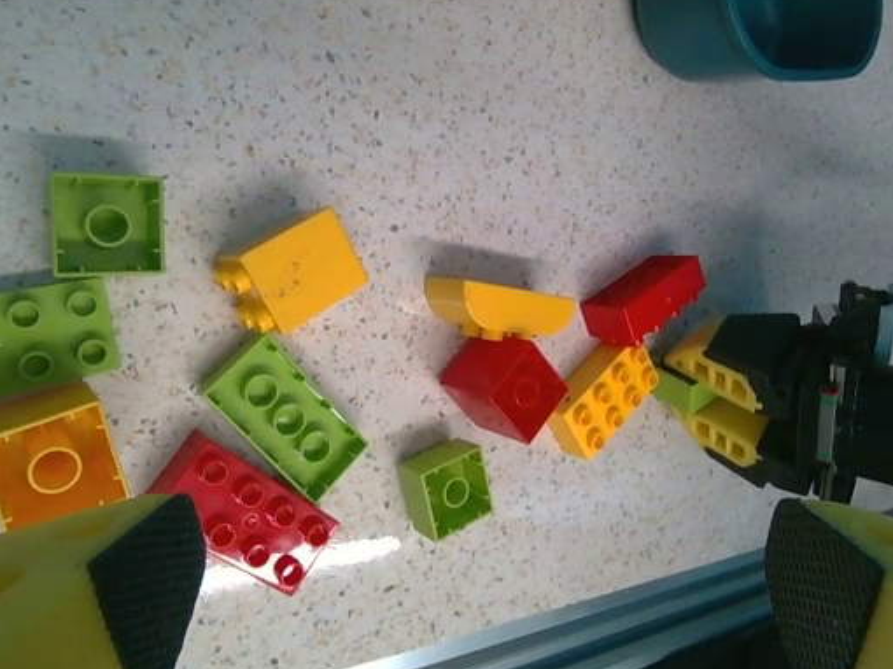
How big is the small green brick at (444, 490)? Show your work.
Actual size ≈ 3.6 cm
Endpoints: (406, 504), (485, 476)
Size in the image = sqrt((485 - 406)^2 + (504 - 476)^2) = 84 px
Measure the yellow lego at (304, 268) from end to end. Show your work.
Actual size ≈ 4.6 cm
Endpoints: (238, 302), (351, 245)
Size in the image = sqrt((351 - 238)^2 + (302 - 245)^2) = 127 px
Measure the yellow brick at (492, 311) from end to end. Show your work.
Actual size ≈ 6.4 cm
Endpoints: (427, 300), (567, 325)
Size in the image = sqrt((567 - 427)^2 + (325 - 300)^2) = 142 px
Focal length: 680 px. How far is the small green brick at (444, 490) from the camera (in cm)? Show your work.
Distance from the camera = focal length * actual size / size in the image = 680 * 3.6 / 84 = 29.1 cm
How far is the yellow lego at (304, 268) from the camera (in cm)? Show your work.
Distance from the camera = focal length * actual size / size in the image = 680 * 4.6 / 127 = 24.6 cm
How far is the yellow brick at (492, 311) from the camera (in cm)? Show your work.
Distance from the camera = focal length * actual size / size in the image = 680 * 6.4 / 142 = 30.6 cm
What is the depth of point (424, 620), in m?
0.310
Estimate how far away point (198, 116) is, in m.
0.246
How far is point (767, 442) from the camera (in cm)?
34.6
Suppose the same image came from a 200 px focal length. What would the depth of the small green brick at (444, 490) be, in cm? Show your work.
Distance from the camera = focal length * actual size / size in the image = 200 * 3.6 / 84 = 8.6 cm
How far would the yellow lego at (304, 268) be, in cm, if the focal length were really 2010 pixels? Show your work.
Distance from the camera = focal length * actual size / size in the image = 2010 * 4.6 / 127 = 72.8 cm
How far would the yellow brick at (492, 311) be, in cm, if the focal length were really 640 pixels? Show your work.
Distance from the camera = focal length * actual size / size in the image = 640 * 6.4 / 142 = 28.8 cm
